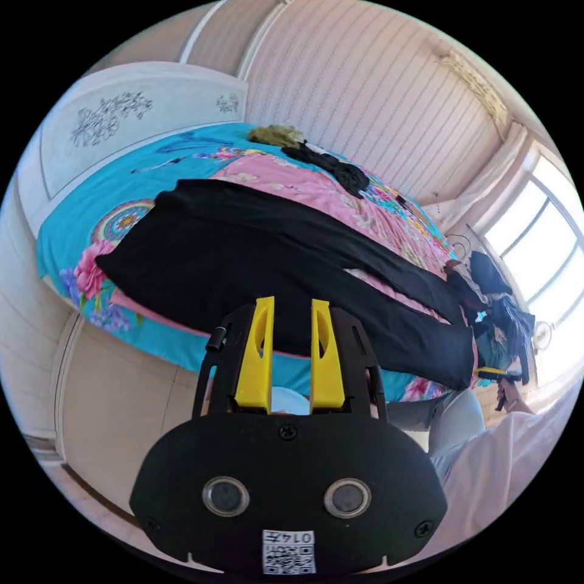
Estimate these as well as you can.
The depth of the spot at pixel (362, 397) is 6.1 cm.
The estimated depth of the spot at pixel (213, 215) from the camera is 28.9 cm.
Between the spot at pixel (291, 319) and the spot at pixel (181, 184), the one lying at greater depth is the spot at pixel (181, 184).
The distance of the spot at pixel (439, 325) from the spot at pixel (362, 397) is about 53.4 cm.
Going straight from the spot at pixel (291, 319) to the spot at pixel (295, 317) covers 0.8 cm.
